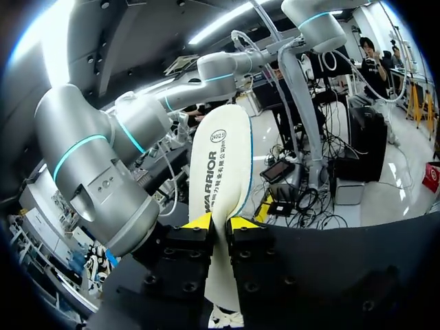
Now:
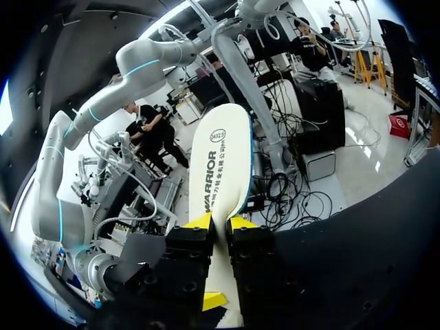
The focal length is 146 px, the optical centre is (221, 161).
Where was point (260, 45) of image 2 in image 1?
[320, 68]
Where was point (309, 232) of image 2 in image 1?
[306, 233]
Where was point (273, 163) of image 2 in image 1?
[311, 178]
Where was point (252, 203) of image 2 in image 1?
[281, 208]
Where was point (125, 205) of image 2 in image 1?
[168, 179]
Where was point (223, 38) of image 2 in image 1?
[288, 56]
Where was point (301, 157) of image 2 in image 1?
[335, 180]
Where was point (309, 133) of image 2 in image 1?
[349, 160]
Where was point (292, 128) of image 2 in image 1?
[335, 151]
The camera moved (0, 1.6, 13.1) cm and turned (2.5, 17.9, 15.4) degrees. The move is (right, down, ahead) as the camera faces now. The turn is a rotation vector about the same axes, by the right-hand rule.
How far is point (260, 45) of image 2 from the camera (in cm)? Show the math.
Match in image 1: (320, 68)
Lens distortion: too large to triangulate
Depth by eye: about 56.7 cm
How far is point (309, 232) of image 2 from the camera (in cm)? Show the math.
Match in image 1: (306, 233)
Lens distortion: too large to triangulate
Depth by eye: about 19.9 cm
